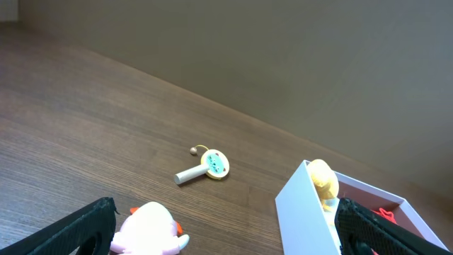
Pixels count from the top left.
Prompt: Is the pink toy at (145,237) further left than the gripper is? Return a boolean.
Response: true

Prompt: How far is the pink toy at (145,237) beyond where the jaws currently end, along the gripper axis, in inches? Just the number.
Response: 2.8

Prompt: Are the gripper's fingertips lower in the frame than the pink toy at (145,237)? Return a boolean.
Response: false

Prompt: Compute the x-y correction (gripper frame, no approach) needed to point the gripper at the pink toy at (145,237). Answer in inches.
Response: left: 2.9, then down: 4.2

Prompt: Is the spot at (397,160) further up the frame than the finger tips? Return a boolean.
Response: true

